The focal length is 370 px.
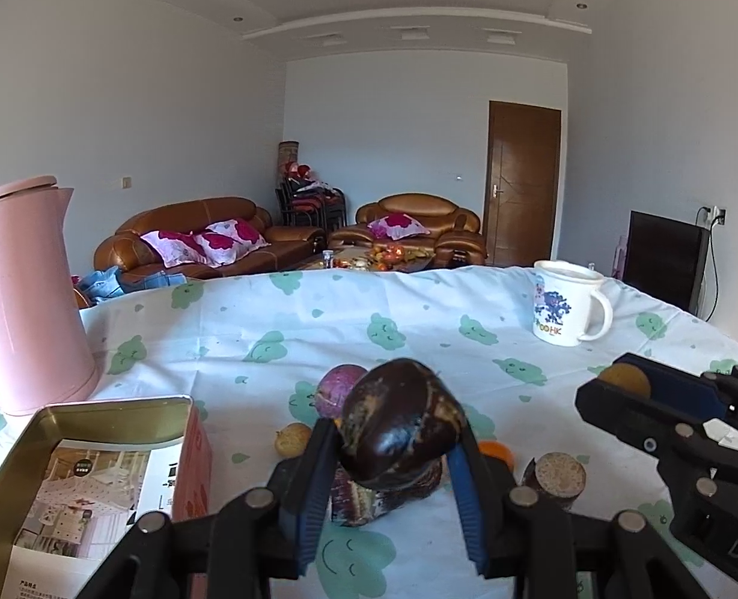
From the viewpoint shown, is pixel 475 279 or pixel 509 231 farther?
pixel 509 231

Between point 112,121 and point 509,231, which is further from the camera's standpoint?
point 509,231

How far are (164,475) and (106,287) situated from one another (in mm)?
1239

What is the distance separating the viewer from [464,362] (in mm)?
383

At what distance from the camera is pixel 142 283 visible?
4.686 feet

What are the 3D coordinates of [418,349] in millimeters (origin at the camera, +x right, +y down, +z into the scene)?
(57, 57, 417)

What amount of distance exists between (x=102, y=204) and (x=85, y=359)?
258.2 centimetres

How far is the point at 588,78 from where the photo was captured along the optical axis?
2.714 m

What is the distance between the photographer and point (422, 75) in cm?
384.4

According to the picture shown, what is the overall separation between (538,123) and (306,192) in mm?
2861

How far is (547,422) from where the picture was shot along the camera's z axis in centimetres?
27.5

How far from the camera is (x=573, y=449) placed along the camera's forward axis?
238 millimetres

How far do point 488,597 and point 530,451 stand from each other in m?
0.131

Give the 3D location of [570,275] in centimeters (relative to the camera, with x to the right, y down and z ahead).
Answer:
(26.8, -3.8, 44.0)

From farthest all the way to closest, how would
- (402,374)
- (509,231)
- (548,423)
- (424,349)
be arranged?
(509,231) → (424,349) → (548,423) → (402,374)

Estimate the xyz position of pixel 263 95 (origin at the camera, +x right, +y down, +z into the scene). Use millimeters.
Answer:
(-1302, -2502, 3862)

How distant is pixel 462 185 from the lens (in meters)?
4.107

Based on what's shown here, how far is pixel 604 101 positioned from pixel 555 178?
4.712 feet

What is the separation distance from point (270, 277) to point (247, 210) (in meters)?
3.324

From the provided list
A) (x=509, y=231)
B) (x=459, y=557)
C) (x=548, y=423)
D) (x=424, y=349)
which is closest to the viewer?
(x=459, y=557)

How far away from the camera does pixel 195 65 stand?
8.858 ft

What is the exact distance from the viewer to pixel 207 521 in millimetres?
69
